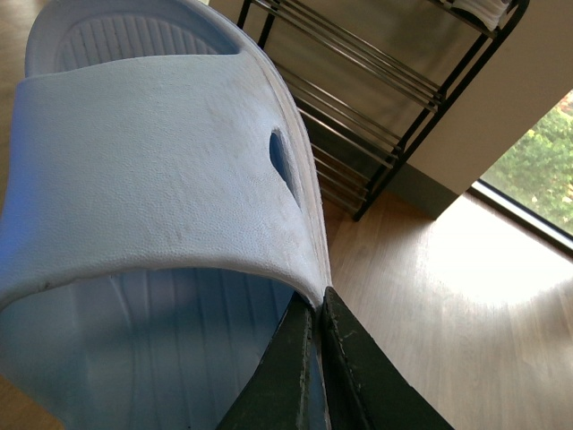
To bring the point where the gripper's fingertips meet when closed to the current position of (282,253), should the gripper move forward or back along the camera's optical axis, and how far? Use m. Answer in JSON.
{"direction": "back", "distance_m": 0.021}

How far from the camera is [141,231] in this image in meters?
0.07

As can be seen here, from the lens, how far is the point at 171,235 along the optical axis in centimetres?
6.8

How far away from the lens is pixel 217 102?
0.294 ft

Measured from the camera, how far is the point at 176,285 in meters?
0.15

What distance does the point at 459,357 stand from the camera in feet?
2.53

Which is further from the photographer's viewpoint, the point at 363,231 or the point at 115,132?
the point at 363,231

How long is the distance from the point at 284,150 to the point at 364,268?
763 mm

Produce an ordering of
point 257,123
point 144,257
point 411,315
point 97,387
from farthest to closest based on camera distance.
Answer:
point 411,315
point 97,387
point 257,123
point 144,257

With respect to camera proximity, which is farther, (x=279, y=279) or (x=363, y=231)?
(x=363, y=231)

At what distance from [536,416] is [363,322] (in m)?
0.43

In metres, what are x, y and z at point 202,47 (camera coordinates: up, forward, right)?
(0.060, 0.124, -0.029)

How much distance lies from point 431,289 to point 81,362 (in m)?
0.88

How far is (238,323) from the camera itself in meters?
0.14

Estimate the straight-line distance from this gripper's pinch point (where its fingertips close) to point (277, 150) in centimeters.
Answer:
4.4

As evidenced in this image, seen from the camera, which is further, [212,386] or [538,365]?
[538,365]

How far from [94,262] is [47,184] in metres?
0.02

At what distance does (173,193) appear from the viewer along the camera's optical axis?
0.07m

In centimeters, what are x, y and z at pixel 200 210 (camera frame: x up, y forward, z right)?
(0.2, 7.3, -1.7)

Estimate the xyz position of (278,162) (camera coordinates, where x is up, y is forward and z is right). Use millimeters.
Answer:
(16, 102, -2)

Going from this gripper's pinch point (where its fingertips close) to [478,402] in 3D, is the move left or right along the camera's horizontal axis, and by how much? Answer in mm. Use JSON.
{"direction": "right", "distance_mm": 381}

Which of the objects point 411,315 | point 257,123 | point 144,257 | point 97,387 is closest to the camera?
point 144,257

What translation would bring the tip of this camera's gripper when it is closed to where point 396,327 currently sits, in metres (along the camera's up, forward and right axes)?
(-0.208, 0.654, 0.225)

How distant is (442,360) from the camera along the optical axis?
74.9cm

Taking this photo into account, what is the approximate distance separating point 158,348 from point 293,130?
3.81 inches

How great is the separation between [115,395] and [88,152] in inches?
3.78

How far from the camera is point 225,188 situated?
7.8 cm
